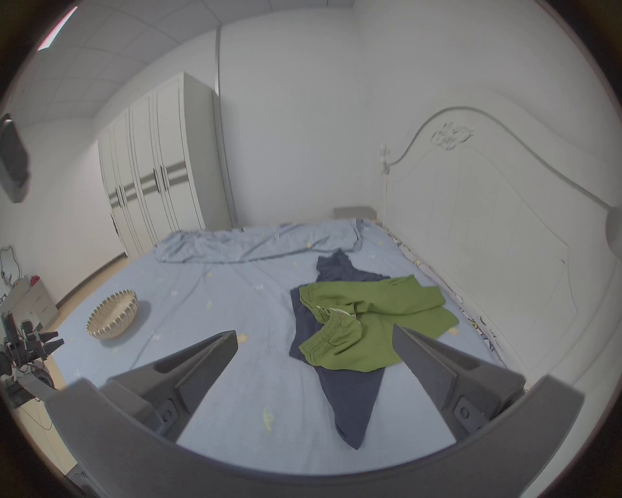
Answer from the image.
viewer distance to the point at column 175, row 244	1.031 m.
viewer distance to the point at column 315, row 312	0.432 m.
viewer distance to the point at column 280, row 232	0.970 m.
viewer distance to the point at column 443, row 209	0.528 m.
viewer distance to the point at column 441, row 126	0.436 m.
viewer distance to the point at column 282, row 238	0.923 m.
